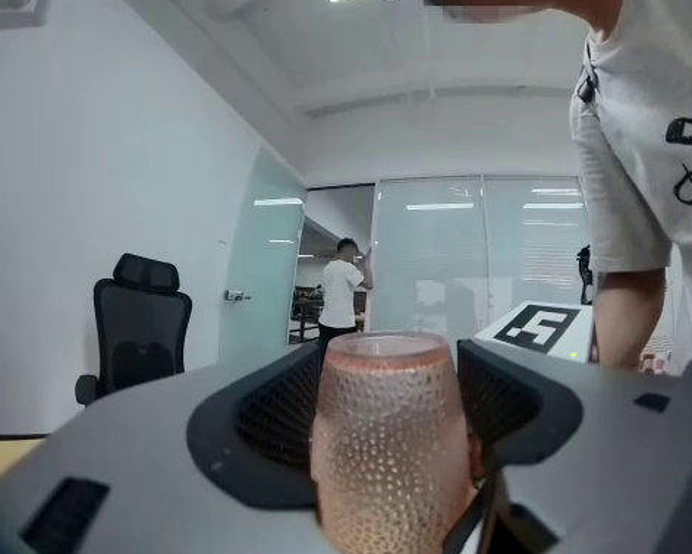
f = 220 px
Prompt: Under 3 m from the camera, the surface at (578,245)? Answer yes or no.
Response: Yes.

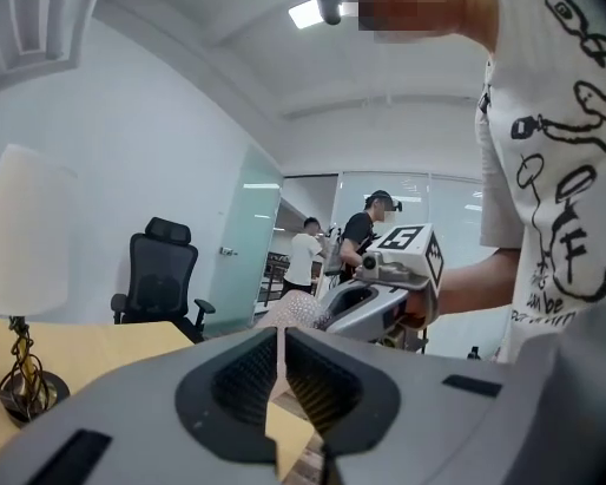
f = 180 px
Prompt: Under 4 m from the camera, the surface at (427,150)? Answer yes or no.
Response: Yes.

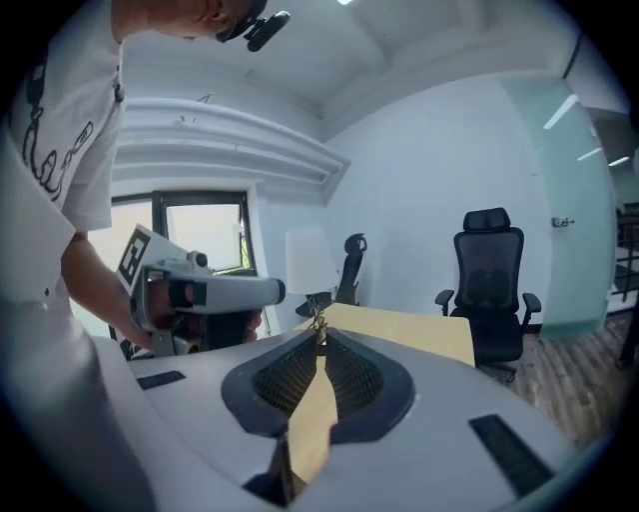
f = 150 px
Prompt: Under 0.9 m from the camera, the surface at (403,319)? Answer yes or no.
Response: Yes.

